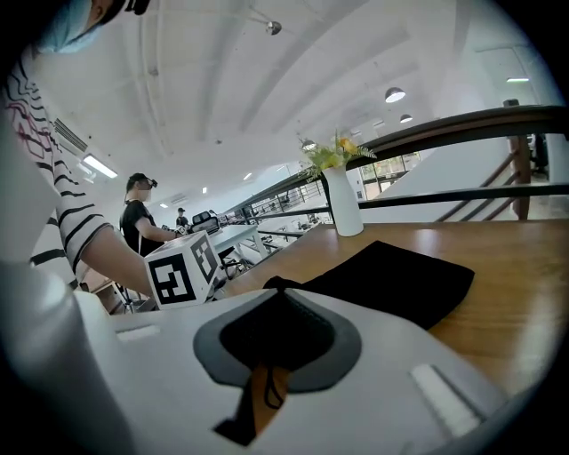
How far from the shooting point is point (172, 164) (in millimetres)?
3287

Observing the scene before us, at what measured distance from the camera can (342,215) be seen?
1.433 ft

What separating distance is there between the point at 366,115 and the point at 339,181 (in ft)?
18.602

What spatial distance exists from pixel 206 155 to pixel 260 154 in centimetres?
183.6

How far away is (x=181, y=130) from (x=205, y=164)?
1.324 m

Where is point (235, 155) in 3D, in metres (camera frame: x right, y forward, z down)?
(-1.603, 4.152, -2.338)

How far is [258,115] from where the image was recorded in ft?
11.328

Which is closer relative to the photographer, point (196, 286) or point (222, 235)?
point (196, 286)

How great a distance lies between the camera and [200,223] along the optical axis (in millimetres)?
2528

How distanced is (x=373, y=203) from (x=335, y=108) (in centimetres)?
513.3

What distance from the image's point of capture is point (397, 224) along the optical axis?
1.236 ft

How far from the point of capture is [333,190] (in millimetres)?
428

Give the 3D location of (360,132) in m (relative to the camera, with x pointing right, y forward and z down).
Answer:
(3.163, 4.377, -3.723)

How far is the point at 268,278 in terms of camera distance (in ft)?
1.272

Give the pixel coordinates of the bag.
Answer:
[391, 283]

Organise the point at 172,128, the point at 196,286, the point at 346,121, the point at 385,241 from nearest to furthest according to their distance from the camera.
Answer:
the point at 196,286 → the point at 385,241 → the point at 172,128 → the point at 346,121

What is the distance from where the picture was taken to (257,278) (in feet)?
1.331

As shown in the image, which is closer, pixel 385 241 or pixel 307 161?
pixel 385 241
